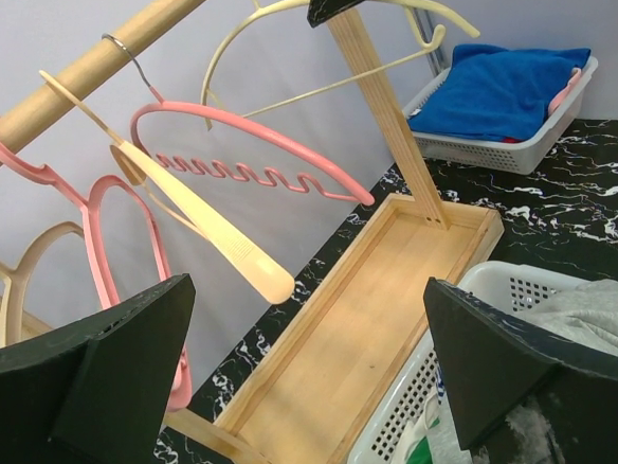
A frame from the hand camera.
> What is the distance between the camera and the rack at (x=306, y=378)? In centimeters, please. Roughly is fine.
Approx. 71 cm
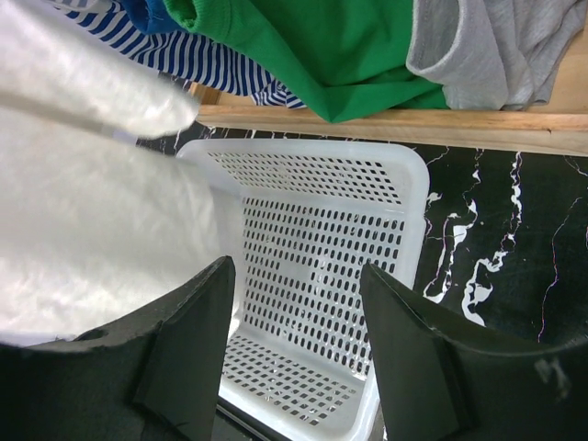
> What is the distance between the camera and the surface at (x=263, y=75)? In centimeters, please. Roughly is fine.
Approx. 40 cm
